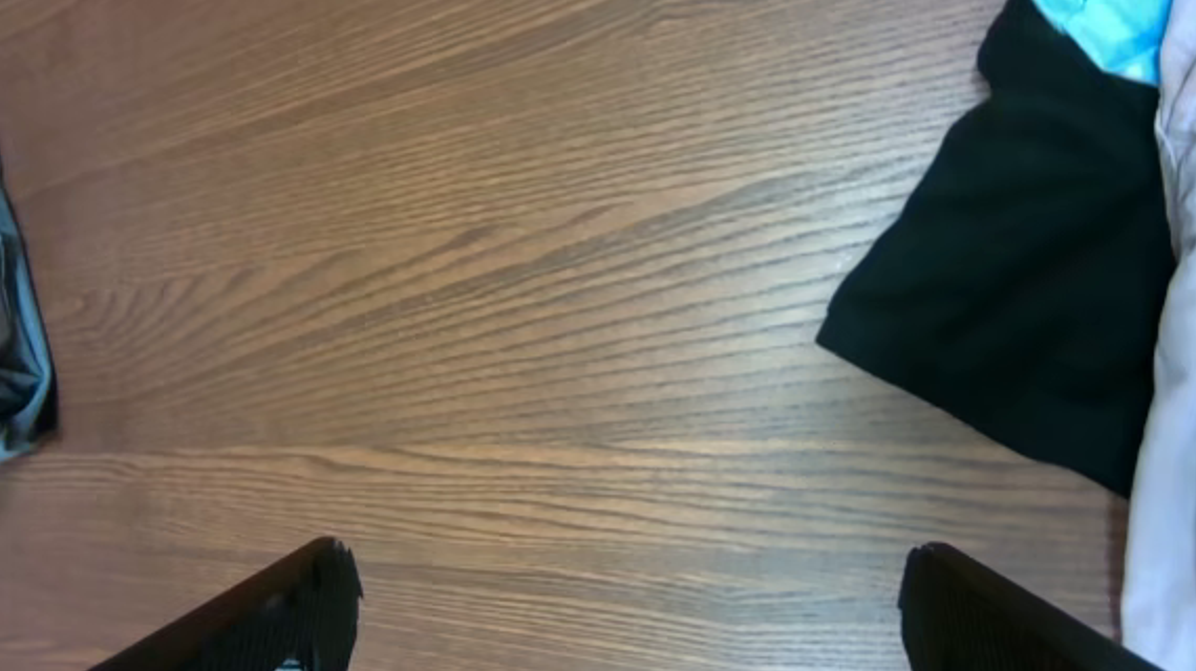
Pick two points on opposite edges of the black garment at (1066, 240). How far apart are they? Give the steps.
True size ≈ 13.7 cm
Opposite edges: (966, 422), (1151, 88)
Size in the image = sqrt((1151 - 966)^2 + (422 - 88)^2) = 382 px
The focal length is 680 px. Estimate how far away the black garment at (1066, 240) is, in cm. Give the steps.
Distance from the camera = focal length * true size / size in the image = 680 * 13.7 / 382 = 24.4 cm
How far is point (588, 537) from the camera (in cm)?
36.0
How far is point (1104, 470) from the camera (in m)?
0.26
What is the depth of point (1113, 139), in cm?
24.1
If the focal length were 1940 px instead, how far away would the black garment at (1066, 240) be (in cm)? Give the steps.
Distance from the camera = focal length * true size / size in the image = 1940 * 13.7 / 382 = 69.6 cm
